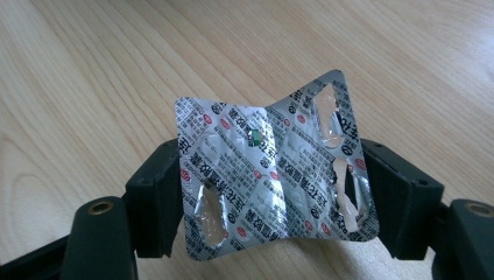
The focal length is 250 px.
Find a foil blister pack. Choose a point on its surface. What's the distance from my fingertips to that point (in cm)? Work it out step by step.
Where the fingertips would meet: pixel (266, 154), depth: about 11.2 cm
Foil blister pack: pixel (268, 155), depth: about 9.0 cm
Ahead = object depth - fingertip depth = 9.0 - 11.2 = -2.2 cm
Right of the fingertips: about -0.1 cm
Down from the fingertips: about -0.1 cm
Total distance = sqrt(ahead^2 + right^2 + down^2) = sqrt((-2.2)^2 + (-0.1)^2 + (-0.1)^2) = 2.2 cm
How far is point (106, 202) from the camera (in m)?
0.07
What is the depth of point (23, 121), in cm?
14.4
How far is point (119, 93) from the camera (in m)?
0.15
